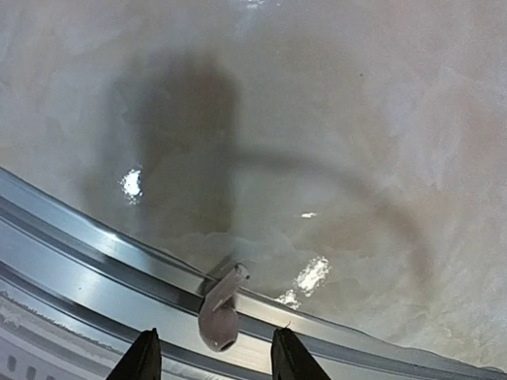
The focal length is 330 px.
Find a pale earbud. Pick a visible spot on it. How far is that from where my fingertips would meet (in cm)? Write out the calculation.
Where the fingertips would meet: pixel (215, 345), depth ≈ 9.3 cm
Pale earbud: pixel (217, 319), depth ≈ 10.6 cm
Ahead = object depth − fingertip depth = 10.6 − 9.3 = 1.3 cm
Right of the fingertips ≈ 0.1 cm
Down from the fingertips ≈ -0.3 cm
Straight-line distance = √(ahead² + right² + down²) = √(1.3² + 0.1² + (-0.3)²) = 1.3 cm
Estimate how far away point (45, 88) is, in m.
0.087
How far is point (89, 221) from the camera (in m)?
0.102
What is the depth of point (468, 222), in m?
0.104
